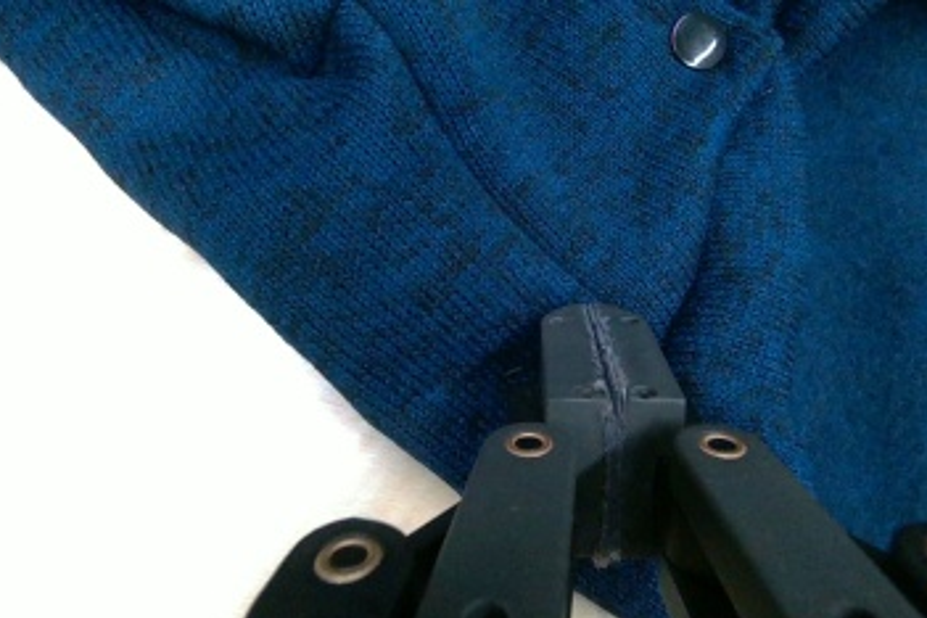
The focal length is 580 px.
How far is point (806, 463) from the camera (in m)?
0.109
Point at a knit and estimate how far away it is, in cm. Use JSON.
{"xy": [442, 159], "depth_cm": 10.4}
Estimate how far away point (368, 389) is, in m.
0.093
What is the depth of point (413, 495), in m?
0.109
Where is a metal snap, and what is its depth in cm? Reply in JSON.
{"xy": [698, 40], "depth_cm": 12.4}
